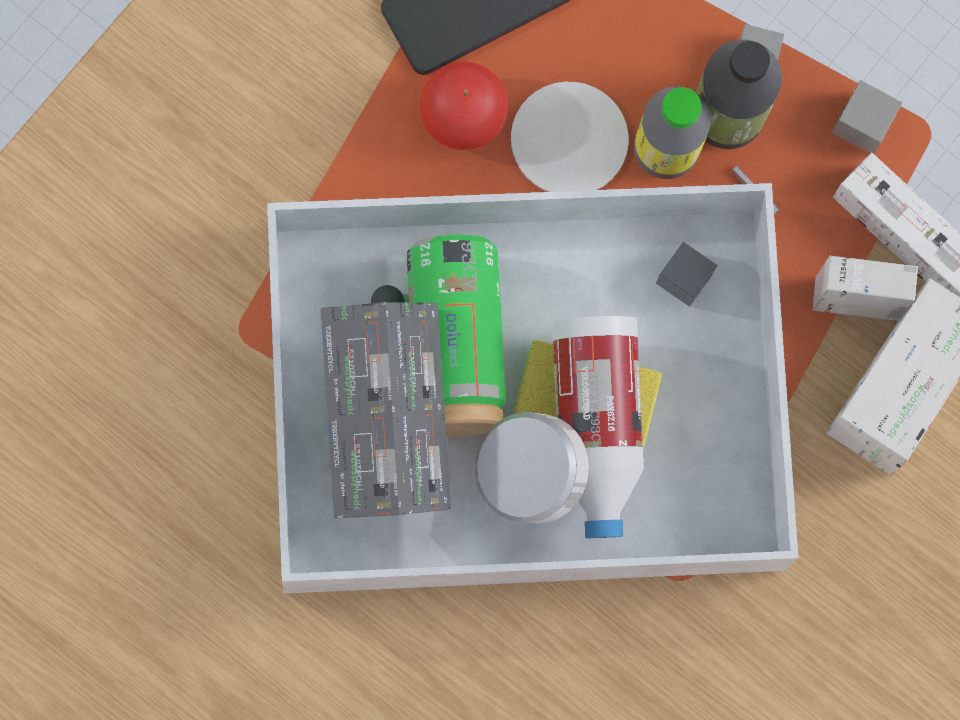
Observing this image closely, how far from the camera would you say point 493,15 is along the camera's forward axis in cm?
258.4

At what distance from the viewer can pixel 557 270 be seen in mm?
2549

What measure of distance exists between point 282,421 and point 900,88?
1262mm

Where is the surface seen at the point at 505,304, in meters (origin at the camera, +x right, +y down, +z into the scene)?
(0.021, -0.045, 2.542)

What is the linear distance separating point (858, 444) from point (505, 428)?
0.292 metres

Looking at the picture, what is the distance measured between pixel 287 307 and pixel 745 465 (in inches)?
15.34

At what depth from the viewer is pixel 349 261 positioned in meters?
2.543

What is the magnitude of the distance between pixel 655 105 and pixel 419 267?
226 mm

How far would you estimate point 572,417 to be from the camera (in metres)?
2.446

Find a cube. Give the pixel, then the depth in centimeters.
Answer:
(867, 117), 254.8 centimeters

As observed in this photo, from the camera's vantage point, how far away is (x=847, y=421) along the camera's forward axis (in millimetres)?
2463

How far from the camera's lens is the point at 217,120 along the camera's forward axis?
2.566 metres

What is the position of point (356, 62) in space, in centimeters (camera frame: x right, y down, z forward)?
(-10.1, -24.4, 258.1)

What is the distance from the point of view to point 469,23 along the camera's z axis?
2.582 metres

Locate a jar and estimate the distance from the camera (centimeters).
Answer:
[464,325], 246.3 centimeters

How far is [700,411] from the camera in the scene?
2.531 m
